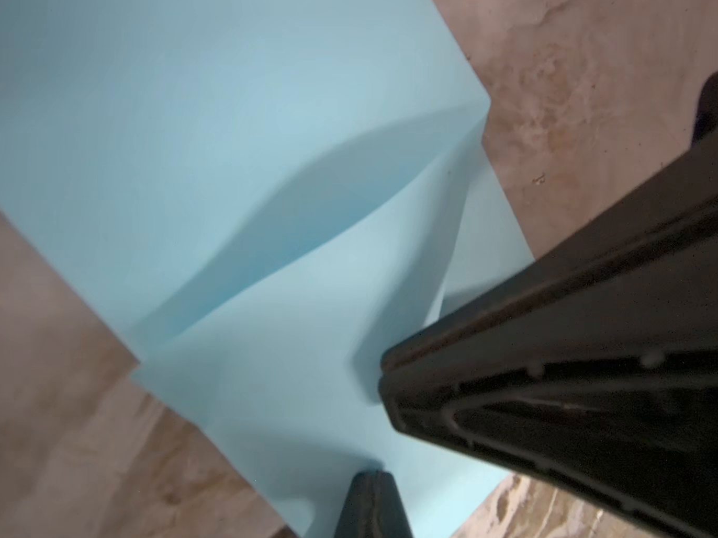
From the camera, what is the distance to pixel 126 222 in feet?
0.24

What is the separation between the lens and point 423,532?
0.10 m

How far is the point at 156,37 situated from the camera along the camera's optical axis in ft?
0.25

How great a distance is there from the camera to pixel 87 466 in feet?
0.24

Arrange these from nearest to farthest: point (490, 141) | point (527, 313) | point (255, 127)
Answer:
point (527, 313)
point (255, 127)
point (490, 141)

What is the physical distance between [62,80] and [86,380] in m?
0.05

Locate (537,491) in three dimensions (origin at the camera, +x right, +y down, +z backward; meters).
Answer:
(0.061, 0.071, -0.113)

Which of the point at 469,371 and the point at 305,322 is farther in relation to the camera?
the point at 305,322

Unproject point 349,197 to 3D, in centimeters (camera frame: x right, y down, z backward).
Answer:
(-0.2, -1.6, -8.8)

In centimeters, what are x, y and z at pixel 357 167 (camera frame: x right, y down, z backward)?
(0.0, -2.3, -8.8)

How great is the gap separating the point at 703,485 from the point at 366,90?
10.1 centimetres

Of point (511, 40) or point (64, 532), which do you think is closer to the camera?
point (64, 532)

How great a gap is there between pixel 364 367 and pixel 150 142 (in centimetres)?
6.6

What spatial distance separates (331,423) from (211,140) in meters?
0.07

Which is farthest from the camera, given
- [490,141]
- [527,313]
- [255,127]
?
[490,141]

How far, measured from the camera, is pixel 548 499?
0.12m

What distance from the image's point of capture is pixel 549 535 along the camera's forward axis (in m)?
0.12

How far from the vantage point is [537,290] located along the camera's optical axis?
0.06 metres

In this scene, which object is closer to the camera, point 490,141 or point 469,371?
point 469,371

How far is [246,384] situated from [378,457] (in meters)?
0.04

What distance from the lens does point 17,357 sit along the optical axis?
70 mm

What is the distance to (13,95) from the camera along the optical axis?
0.07 metres

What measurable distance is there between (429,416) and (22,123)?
9.3 cm
